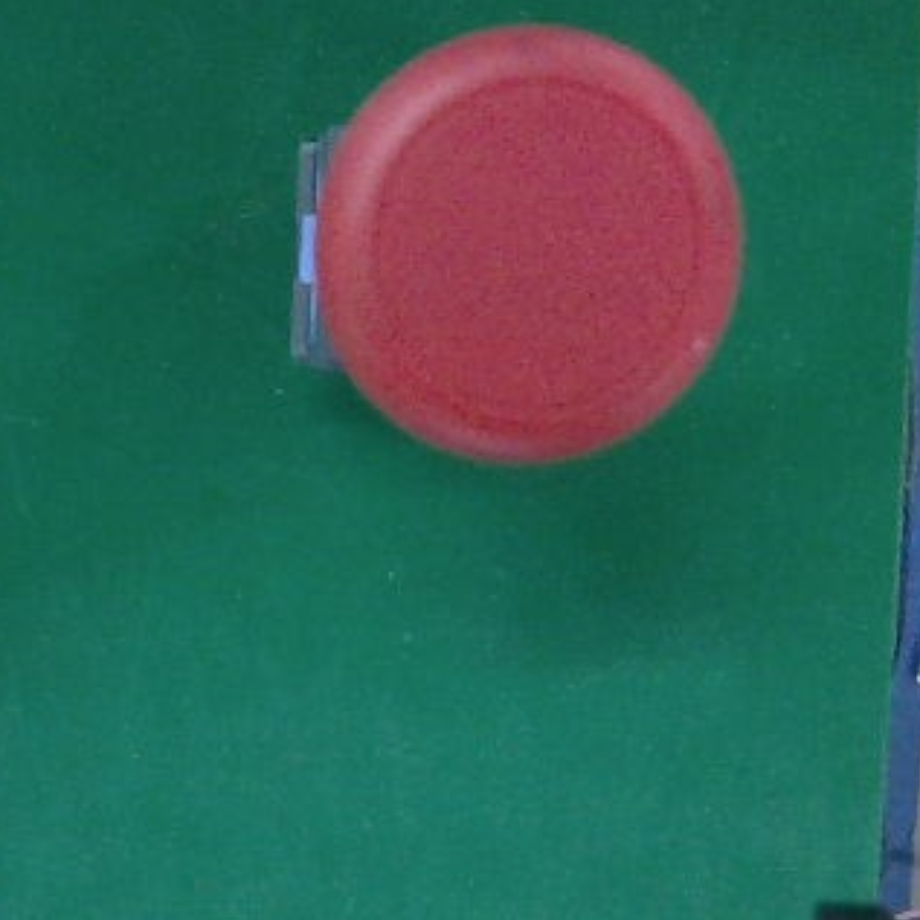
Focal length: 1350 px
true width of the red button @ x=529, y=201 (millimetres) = 49
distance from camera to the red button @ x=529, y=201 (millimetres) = 150
